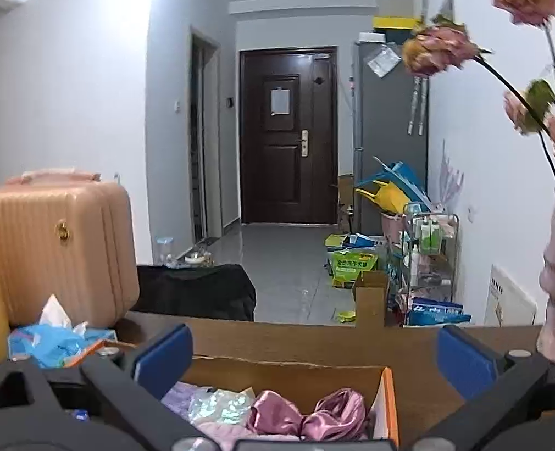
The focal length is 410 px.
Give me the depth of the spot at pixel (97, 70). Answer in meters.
2.70
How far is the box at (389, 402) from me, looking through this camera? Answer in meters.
0.32
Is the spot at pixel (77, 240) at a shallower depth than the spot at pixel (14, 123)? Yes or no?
yes
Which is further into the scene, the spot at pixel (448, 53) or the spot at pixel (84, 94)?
spot at pixel (84, 94)
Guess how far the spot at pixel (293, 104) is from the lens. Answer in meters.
4.70
